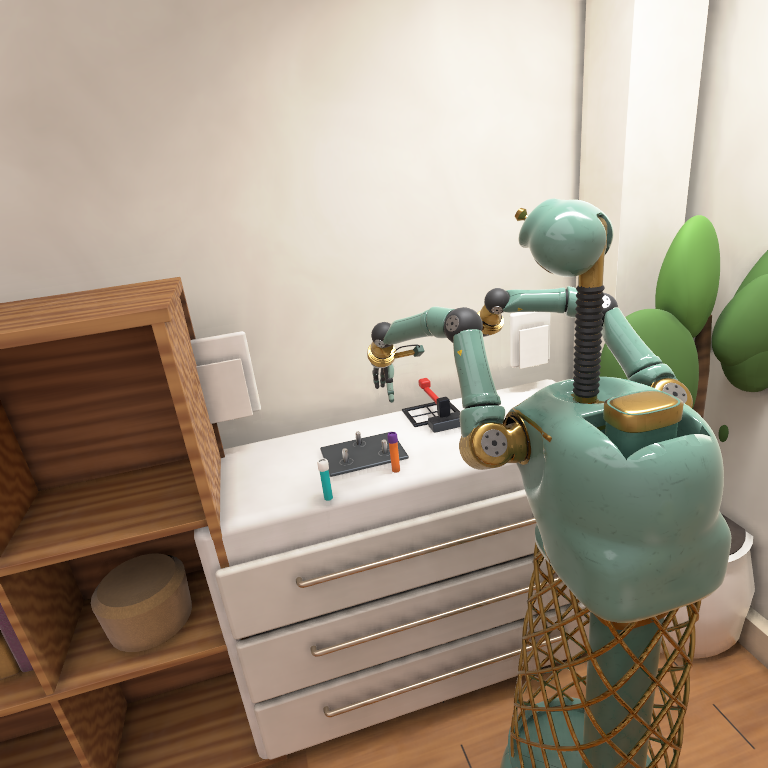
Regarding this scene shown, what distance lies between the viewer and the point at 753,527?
1700 mm

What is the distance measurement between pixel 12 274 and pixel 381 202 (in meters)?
1.019

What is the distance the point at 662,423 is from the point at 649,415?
29 mm

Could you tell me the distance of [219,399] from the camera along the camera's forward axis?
147.5 cm

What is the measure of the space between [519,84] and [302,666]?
1.768 meters

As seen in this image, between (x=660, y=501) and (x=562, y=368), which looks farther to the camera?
(x=562, y=368)

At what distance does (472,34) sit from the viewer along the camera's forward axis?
150.4 cm

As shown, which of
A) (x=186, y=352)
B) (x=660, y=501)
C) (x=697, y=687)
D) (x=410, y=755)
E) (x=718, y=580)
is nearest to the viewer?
(x=660, y=501)

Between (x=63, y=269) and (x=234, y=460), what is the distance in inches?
27.08

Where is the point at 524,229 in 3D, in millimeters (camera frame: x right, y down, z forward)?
(225, -248, 859)

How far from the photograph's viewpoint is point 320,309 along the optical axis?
1662 mm

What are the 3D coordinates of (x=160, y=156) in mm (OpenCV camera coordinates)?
(-586, -596, 1404)

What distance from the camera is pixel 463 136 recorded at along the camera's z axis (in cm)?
159.6

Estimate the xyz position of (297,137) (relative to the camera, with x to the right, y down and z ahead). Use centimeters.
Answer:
(-23.8, -67.9, 147.6)

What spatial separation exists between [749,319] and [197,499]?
60.19 inches

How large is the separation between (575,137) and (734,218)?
52.6 cm

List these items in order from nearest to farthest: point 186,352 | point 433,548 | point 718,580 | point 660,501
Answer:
point 660,501, point 718,580, point 186,352, point 433,548

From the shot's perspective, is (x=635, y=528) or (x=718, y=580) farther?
(x=718, y=580)

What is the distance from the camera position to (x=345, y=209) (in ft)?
5.176

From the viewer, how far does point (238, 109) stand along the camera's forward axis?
1.415 metres

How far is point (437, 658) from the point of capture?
1.574m

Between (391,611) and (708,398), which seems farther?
(708,398)

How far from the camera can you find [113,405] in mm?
1431
